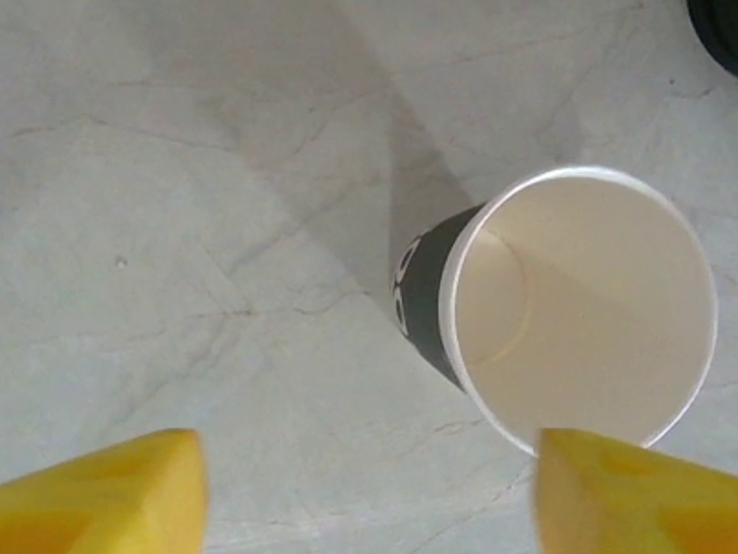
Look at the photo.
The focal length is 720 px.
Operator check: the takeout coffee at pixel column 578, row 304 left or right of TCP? right
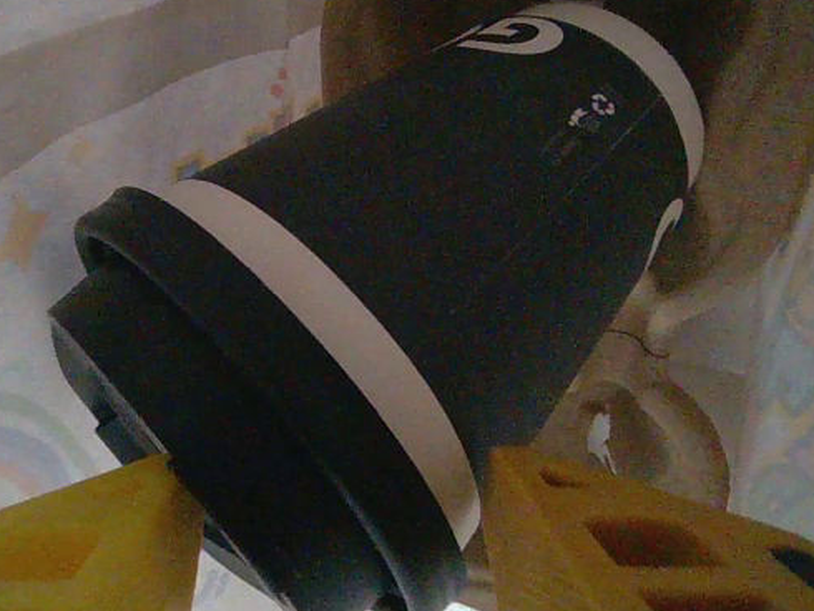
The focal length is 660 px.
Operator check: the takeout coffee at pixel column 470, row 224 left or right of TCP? right
